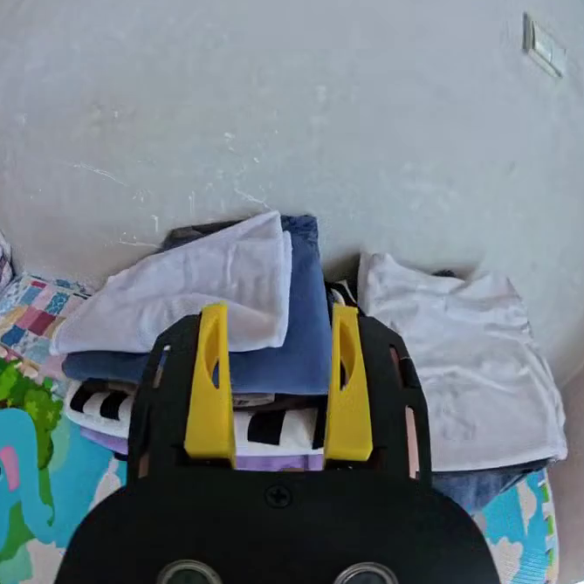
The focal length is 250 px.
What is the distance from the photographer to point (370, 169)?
312 mm

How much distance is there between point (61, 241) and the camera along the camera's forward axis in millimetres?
390

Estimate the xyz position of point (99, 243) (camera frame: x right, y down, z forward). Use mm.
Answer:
(-385, -103, 397)

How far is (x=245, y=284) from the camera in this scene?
25.8 cm

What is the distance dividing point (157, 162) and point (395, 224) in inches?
14.81

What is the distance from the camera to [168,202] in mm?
351

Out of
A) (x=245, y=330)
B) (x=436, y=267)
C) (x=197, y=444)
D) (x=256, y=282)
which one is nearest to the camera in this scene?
(x=197, y=444)

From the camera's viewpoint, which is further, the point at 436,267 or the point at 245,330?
the point at 436,267

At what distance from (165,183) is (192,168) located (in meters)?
0.05

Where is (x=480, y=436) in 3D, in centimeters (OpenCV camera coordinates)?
(18.9, 13.7, 17.3)

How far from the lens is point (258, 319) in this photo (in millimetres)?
219

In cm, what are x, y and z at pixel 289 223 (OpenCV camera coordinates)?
(-0.3, -9.4, 32.8)

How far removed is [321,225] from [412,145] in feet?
0.58

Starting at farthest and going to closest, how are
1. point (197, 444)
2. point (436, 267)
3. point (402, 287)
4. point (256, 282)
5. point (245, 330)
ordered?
1. point (436, 267)
2. point (402, 287)
3. point (256, 282)
4. point (245, 330)
5. point (197, 444)

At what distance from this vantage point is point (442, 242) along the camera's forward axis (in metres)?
0.37

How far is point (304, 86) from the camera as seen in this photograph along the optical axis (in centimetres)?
25.0

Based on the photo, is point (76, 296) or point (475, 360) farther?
point (76, 296)

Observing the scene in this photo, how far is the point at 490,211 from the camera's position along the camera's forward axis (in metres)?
0.32

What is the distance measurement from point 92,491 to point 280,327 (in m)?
0.32

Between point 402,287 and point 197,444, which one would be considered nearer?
point 197,444

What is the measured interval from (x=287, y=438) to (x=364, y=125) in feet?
1.21

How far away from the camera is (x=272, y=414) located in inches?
8.09

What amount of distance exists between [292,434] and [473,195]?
416 millimetres
